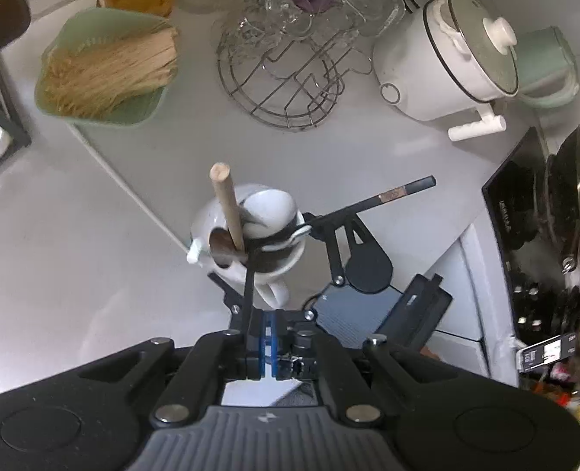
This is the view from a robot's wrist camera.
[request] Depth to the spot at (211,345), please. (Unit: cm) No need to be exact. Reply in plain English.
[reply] The spot at (211,345) has a depth from the camera of 9 centimeters.
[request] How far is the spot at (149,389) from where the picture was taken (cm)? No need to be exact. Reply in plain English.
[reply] In camera coordinates, the spot at (149,389) has a depth of 7 centimeters.
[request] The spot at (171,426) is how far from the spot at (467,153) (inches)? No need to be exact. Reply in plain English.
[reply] The spot at (467,153) and the spot at (171,426) sit about 26 inches from each other.
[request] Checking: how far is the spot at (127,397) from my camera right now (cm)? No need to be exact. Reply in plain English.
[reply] The z-distance from the camera to the spot at (127,397) is 6 centimeters.
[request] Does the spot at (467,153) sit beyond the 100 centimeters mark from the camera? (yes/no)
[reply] no
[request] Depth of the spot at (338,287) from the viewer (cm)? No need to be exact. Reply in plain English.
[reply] The distance between the lens and the spot at (338,287) is 27 centimeters.
